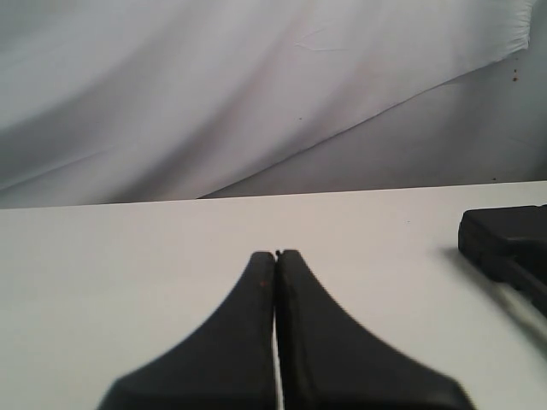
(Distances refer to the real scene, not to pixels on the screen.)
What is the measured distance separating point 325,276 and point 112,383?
0.833 feet

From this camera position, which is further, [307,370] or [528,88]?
[528,88]

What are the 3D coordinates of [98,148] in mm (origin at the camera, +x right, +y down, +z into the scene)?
(-382, -84, 933)

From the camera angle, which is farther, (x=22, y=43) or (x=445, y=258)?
(x=22, y=43)

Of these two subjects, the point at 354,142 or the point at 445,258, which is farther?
the point at 354,142

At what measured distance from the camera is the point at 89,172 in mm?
957

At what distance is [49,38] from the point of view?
0.82m

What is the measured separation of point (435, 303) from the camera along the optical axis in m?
0.46

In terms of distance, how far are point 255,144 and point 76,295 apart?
23.48 inches

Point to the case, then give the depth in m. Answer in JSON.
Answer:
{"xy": [504, 243], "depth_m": 0.466}

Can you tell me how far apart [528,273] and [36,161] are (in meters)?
0.94

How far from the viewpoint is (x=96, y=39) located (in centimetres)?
83.2

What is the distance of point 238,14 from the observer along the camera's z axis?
33.79 inches

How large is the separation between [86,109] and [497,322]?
0.82m

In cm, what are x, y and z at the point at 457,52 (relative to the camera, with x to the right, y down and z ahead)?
(43.1, -31.0, 98.6)

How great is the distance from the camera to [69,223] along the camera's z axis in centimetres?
65.0

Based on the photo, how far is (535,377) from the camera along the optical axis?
1.194ft

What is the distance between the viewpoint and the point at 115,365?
1.257ft
